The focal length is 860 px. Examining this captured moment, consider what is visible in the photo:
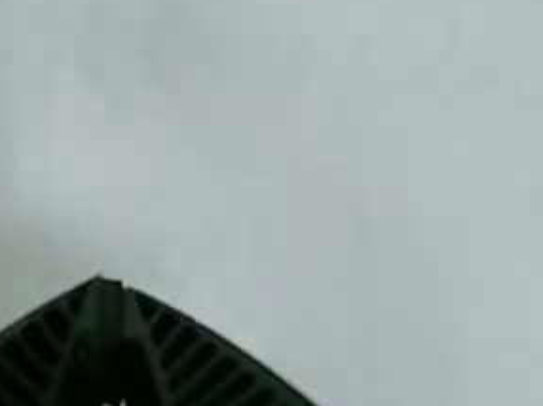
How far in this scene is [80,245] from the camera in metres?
0.17

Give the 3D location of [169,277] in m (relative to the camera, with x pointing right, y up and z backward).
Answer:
(-0.020, -0.015, -0.173)

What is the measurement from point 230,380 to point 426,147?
78 millimetres

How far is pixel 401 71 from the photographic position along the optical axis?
171 millimetres

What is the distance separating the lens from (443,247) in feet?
0.54

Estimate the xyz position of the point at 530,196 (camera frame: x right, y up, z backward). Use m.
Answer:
(0.047, 0.001, -0.164)

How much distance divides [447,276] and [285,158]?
1.49 inches

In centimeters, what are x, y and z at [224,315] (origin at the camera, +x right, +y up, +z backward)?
(-0.9, -2.2, -17.0)

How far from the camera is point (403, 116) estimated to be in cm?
17.0

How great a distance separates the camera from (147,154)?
177 millimetres

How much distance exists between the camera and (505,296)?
6.41 inches

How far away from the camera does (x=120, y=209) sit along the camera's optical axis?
6.91 inches

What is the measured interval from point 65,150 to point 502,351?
0.09m

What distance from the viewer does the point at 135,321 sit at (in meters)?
0.12

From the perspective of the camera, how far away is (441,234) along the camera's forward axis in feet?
0.55

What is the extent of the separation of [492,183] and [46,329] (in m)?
0.09

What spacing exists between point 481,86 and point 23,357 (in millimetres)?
102

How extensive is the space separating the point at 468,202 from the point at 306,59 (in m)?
0.04
